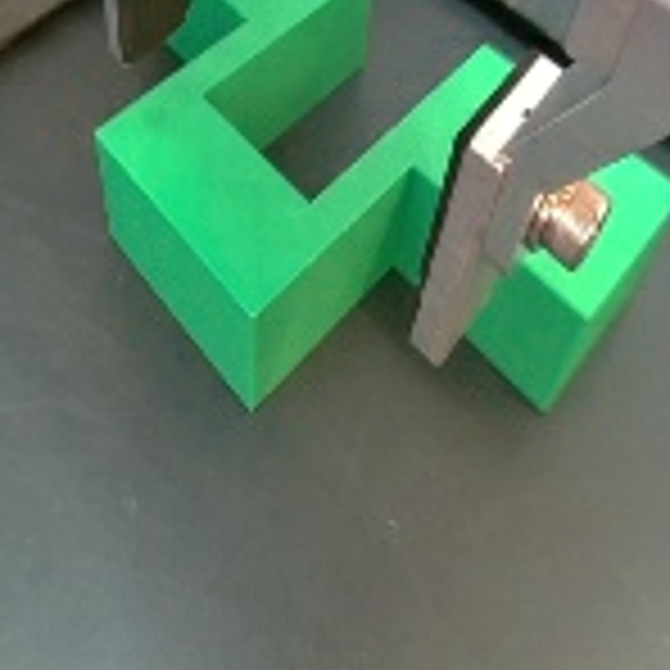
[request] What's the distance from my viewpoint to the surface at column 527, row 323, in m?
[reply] 0.178 m
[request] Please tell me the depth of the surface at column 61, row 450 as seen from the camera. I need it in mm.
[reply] 167 mm
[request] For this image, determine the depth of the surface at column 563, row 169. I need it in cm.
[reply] 10.8 cm
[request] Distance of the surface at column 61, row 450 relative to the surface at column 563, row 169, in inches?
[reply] 4.8 in
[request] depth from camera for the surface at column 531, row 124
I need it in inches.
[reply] 4.3 in
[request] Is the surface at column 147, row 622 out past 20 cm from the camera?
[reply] No
